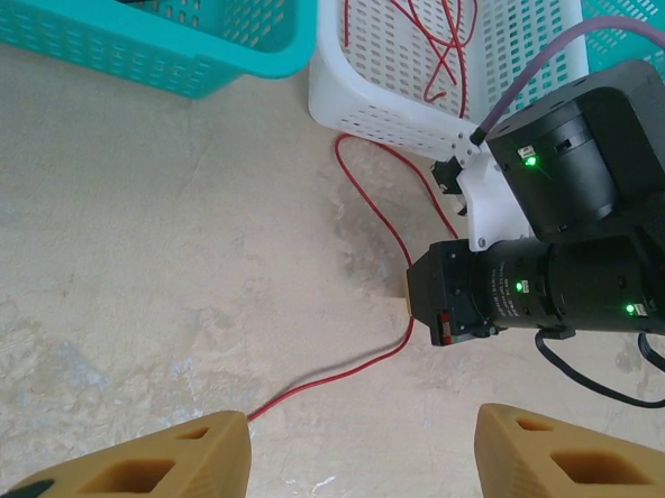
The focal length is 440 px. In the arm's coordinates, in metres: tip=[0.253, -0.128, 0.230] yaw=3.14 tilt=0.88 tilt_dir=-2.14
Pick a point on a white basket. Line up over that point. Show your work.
White basket: at (365, 86)
Going straight down, the gripper lands at: (169, 394)
Error right in the picture ≈ 0.072 m
Error up in the picture ≈ 0.178 m
Picture right, in the arm's axes = (cos(yaw), sin(yaw)) = (cos(3.14), sin(3.14)) = (-1.000, 0.002)
Picture up, in the arm's axes = (-sin(yaw), cos(yaw)) = (-0.002, -1.000)
Move = error right · picture right + error up · picture up = 0.072 · (-1.000, 0.002) + 0.178 · (-0.002, -1.000) = (-0.072, -0.178) m
Target = tip + move = (0.253, -0.128) + (-0.072, -0.178) = (0.181, -0.306) m
Length of the move = √((-0.072)² + (-0.178)²) = 0.192 m
Lined up to begin with (within 0.02 m)? 0.192 ≥ 0.02, so no
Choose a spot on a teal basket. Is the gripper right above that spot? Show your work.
Teal basket: at (185, 47)
Going straight down, the gripper lands at: (169, 394)
Error right in the picture ≈ -0.029 m, after correcting for the viewing angle (in raw pixels, the point is right of the landing spot)
Error up in the picture ≈ 0.161 m
Picture right, in the arm's axes = (cos(yaw), sin(yaw)) = (cos(3.14), sin(3.14)) = (-1.000, 0.002)
Picture up, in the arm's axes = (-sin(yaw), cos(yaw)) = (-0.002, -1.000)
Move = error right · picture right + error up · picture up = -0.029 · (-1.000, 0.002) + 0.161 · (-0.002, -1.000) = (0.029, -0.161) m
Target = tip + move = (0.253, -0.128) + (0.029, -0.161) = (0.282, -0.289) m
Length of the move = √(0.029² + (-0.161)²) = 0.164 m
Lined up (within 0.02 m)? 0.164 ≥ 0.02, so no
